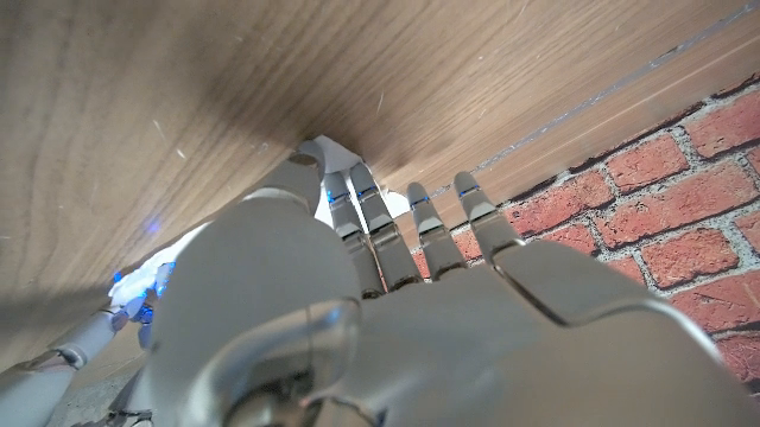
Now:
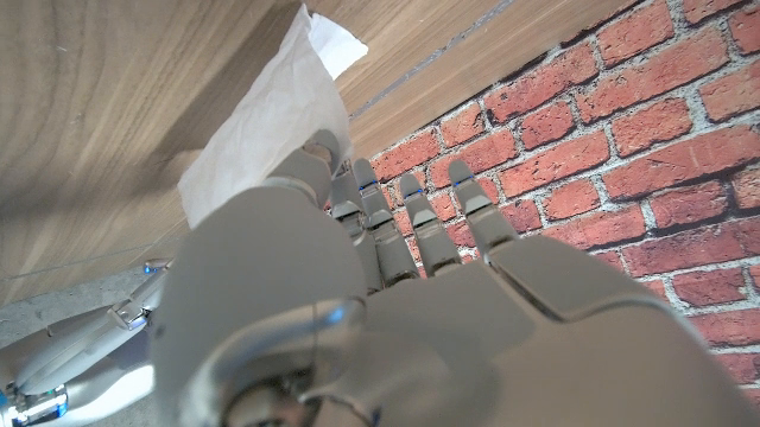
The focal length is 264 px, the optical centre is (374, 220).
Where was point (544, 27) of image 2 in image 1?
[552, 160]
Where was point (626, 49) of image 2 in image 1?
[640, 177]
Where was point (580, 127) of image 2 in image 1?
[604, 251]
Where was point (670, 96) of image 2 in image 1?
[702, 226]
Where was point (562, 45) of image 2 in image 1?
[571, 170]
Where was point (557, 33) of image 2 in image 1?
[565, 163]
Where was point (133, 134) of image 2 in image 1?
[104, 284]
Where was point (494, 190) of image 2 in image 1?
hidden
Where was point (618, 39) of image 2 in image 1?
[629, 168]
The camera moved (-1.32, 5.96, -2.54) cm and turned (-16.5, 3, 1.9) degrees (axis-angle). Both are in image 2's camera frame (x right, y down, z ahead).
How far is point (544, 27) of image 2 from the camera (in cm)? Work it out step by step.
Match in image 1: (552, 160)
Lens distortion: small, but non-square pixels can throw off triangulation
Estimated depth ≈ 37.0 cm
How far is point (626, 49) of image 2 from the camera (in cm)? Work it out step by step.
Match in image 1: (640, 177)
Lens distortion: small, but non-square pixels can throw off triangulation
Estimated depth ≈ 43.0 cm
